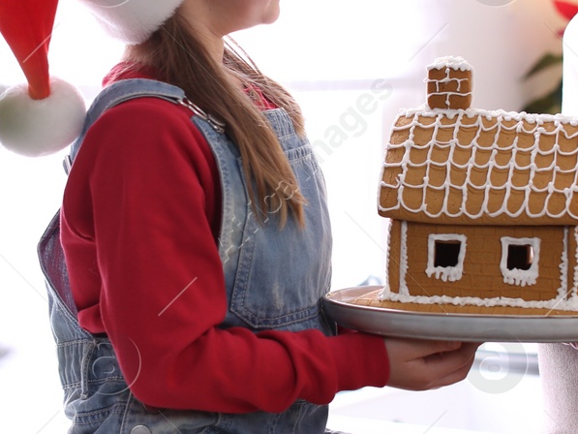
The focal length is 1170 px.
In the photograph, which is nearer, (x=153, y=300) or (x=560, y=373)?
(x=153, y=300)

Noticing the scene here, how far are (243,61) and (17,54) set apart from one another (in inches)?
12.0

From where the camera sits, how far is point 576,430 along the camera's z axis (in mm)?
1171

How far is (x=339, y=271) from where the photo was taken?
1948 mm

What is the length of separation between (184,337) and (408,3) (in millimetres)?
1256

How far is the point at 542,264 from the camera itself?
990mm

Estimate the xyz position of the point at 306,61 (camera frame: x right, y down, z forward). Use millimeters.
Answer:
(27, -243, 1821)

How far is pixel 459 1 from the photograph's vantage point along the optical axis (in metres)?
2.13

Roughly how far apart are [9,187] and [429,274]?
0.61 m

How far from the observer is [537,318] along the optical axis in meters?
0.90

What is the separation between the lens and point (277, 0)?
110 centimetres

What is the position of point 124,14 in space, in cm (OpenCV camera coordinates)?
(-14, -18, 102)

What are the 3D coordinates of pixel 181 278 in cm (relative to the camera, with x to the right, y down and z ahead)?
(-8, 5, 89)

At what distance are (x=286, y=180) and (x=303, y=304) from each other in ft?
0.38

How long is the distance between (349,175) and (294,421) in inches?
37.8

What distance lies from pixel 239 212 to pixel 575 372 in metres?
0.41

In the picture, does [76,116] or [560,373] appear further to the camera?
[560,373]

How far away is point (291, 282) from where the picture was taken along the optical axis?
1.02 metres

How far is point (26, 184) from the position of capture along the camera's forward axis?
143 centimetres

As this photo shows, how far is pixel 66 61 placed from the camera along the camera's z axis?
1462 mm
